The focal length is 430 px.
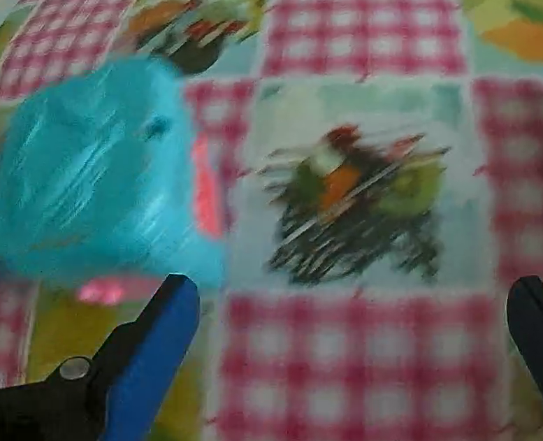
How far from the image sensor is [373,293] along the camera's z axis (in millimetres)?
185

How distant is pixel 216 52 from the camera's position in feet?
0.85

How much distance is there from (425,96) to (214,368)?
17.7cm

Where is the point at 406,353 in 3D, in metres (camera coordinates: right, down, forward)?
(0.055, 0.058, 0.172)

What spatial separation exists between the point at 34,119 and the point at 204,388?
0.437 feet

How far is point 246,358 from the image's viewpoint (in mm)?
187

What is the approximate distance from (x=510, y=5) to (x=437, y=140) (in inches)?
5.03

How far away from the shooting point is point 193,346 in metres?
0.19

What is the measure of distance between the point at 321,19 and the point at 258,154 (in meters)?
0.10

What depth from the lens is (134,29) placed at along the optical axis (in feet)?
0.94

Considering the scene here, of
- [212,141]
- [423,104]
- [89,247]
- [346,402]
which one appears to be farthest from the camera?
[212,141]

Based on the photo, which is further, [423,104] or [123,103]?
[423,104]

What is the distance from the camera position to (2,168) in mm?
145

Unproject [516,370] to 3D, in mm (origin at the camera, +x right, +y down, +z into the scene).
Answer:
(101, 69, 156)

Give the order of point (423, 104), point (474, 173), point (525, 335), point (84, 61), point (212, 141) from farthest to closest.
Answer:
point (84, 61) > point (212, 141) > point (423, 104) > point (474, 173) > point (525, 335)

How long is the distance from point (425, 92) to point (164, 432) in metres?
0.22

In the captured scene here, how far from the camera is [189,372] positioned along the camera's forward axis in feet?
0.62

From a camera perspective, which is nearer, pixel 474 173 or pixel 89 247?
pixel 89 247

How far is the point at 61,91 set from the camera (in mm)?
149

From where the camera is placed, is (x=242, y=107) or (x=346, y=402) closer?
(x=346, y=402)

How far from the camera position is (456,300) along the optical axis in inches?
6.86

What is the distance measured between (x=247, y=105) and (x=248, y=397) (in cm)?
15.5

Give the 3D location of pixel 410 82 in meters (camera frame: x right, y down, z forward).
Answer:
(0.076, -0.076, 0.221)
